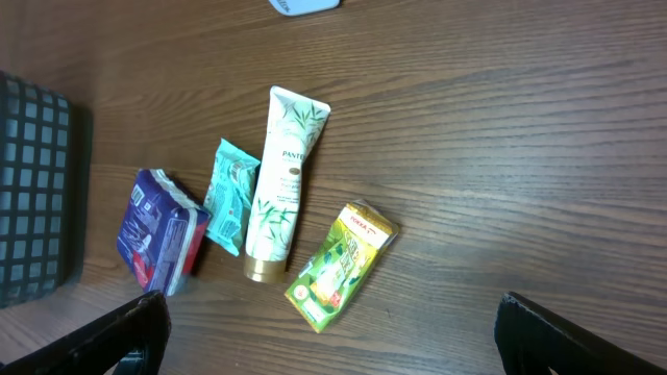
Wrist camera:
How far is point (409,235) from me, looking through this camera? About 347 millimetres
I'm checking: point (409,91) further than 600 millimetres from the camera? No
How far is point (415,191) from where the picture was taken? About 349 millimetres
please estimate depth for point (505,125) About 316 millimetres
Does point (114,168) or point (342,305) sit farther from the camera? Point (114,168)
